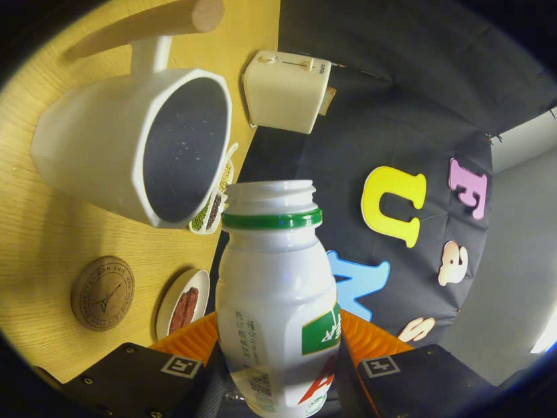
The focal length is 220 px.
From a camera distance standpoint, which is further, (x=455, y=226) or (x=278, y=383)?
(x=455, y=226)

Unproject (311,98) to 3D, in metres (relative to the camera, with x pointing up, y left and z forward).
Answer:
(0.239, -0.060, 0.362)

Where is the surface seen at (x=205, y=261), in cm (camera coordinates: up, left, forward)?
(-12.3, 15.2, 42.4)

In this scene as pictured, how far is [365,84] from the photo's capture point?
779 mm

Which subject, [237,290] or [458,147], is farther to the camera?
[458,147]

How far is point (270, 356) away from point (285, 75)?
1.387ft

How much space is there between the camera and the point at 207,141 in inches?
4.08

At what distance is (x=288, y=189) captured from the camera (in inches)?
3.01

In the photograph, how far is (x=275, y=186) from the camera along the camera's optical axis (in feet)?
0.248

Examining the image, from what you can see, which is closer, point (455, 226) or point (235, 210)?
point (235, 210)

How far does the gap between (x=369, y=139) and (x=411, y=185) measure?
26.0 centimetres

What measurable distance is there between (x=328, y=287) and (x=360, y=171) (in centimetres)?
72.2

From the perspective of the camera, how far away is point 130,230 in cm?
17.1

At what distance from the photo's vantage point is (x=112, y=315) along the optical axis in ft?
0.424

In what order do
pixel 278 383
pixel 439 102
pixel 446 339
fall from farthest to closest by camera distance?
pixel 439 102 > pixel 446 339 > pixel 278 383

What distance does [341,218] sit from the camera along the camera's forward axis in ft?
2.288

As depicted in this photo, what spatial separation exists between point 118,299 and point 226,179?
309mm

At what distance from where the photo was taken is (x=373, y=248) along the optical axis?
692mm

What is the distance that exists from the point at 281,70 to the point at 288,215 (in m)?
0.376

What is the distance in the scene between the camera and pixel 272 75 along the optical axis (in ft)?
1.052

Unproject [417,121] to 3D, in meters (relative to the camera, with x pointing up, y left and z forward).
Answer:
(0.469, -0.623, 0.777)

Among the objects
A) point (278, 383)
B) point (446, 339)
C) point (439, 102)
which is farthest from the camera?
point (439, 102)

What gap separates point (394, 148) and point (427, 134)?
0.249 metres
